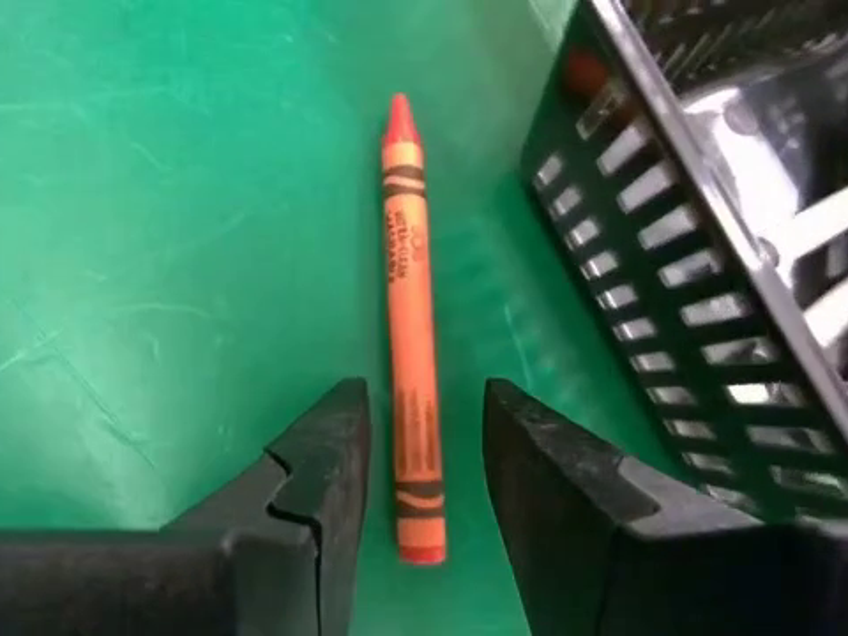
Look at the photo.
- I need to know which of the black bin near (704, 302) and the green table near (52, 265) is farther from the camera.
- the green table
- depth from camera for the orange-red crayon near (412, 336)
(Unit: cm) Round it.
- ~11 cm
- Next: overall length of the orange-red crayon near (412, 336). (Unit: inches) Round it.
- ~4 in
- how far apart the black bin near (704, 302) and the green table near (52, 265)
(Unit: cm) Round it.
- ~11 cm
